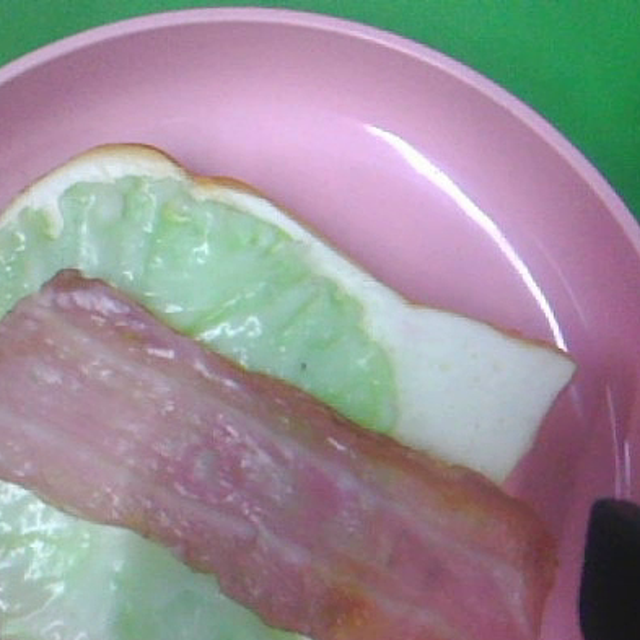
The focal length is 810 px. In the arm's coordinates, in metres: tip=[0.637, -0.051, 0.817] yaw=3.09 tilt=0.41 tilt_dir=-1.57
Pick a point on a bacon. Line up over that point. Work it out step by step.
Bacon: at (372, 546)
Spot straight below the gripper: (272, 519)
Offset right in the picture ≈ 0.020 m
Offset up in the picture ≈ -0.005 m
Picture right, in the arm's axes = (cos(yaw), sin(yaw)) = (cos(3.09), sin(3.09)) = (-0.999, 0.052)
Picture up, in the arm's axes = (-sin(yaw), cos(yaw)) = (-0.052, -0.999)
Move = offset right × picture right + offset up × picture up = 0.020 × (-0.999, 0.052) + (-0.005) × (-0.052, -0.999) = (-0.020, 0.006) m
New position = tip + move = (0.637, -0.051) + (-0.020, 0.006) = (0.617, -0.045) m
Distance to move = √((-0.020)² + 0.006²) = 0.021 m
Already lined up (within 0.02 m)? 0.021 ≥ 0.02, so no
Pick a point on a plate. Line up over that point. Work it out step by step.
Plate: at (396, 150)
Spot straight below the gripper: (272, 519)
Offset right in the picture ≈ 0.030 m
Offset up in the picture ≈ 0.087 m
Picture right, in the arm's axes = (cos(yaw), sin(yaw)) = (cos(3.09), sin(3.09)) = (-0.999, 0.052)
Picture up, in the arm's axes = (-sin(yaw), cos(yaw)) = (-0.052, -0.999)
Move = offset right × picture right + offset up × picture up = 0.030 × (-0.999, 0.052) + 0.087 × (-0.052, -0.999) = (-0.034, -0.085) m
New position = tip + move = (0.637, -0.051) + (-0.034, -0.085) = (0.603, -0.136) m
Distance to move = √((-0.034)² + (-0.085)²) = 0.092 m
Already lined up (within 0.02 m)? 0.092 ≥ 0.02, so no
